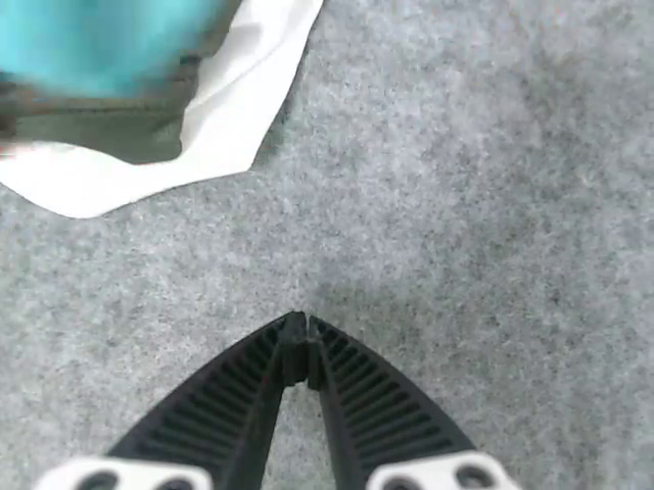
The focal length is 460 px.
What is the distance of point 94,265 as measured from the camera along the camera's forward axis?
0.15m

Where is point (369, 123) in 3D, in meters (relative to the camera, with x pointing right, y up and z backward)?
(0.015, 0.038, -0.151)

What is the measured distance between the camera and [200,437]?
87 mm

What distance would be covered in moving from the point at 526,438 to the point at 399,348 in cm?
4.7

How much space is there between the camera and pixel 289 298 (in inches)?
5.81

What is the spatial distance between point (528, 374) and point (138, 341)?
0.402 ft

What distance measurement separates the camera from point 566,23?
15.0 cm

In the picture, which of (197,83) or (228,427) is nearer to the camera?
(228,427)

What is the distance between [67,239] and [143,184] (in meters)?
0.03

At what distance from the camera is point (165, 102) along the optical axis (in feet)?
0.48

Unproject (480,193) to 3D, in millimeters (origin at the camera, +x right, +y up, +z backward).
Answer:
(50, 15, -148)

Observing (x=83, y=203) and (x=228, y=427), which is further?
(x=83, y=203)

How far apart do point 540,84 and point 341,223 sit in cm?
7.8

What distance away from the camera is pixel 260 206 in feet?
0.49

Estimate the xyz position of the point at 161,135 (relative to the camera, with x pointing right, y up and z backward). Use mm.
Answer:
(-52, 34, -149)

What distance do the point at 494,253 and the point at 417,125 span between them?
0.05 meters

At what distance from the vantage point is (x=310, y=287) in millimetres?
148

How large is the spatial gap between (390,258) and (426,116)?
4.8 centimetres

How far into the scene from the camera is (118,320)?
0.488 feet

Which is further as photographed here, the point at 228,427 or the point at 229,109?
the point at 229,109

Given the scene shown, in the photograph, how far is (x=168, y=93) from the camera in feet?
0.48
